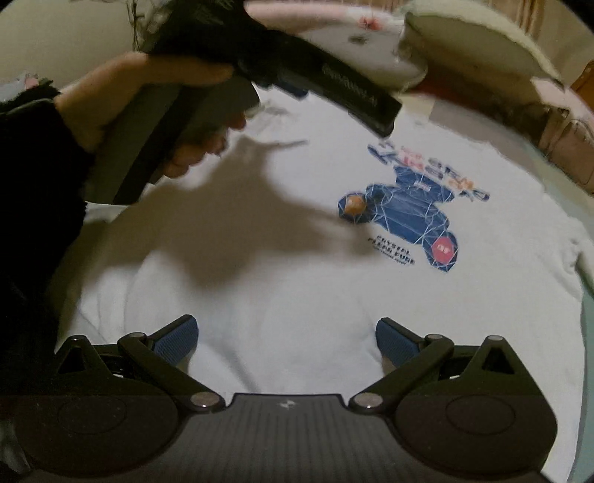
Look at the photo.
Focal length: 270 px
The surface at [261, 175]: more than 20 cm from the lens or not?
1) No 2) Yes
2
So is the surface at [164, 124] further from the camera than 21 cm, would you say?
1) Yes 2) No
2
Where along the depth axis is the surface at [279, 38], counting from the camera?
1) 16.4 cm 2) 10.7 cm
2
How far away from the viewer does the surface at [82, 352] sit?
1) 6.8 cm 2) 20.8 cm 3) 11.9 cm
1
Between the surface at [366, 269] and the surface at [500, 172], which is nearer the lens?
1) the surface at [500, 172] 2) the surface at [366, 269]
2
Depth of the surface at [241, 218] from the viewer?
1) 20.1 cm 2) 5.4 cm 3) 10.4 cm 4) 38.9 cm
1
Using depth, how far is the surface at [366, 269] from the surface at [241, 218]?
1) 2.5 cm 2) 4.9 cm 3) 9.6 cm 4) 1.2 cm
3
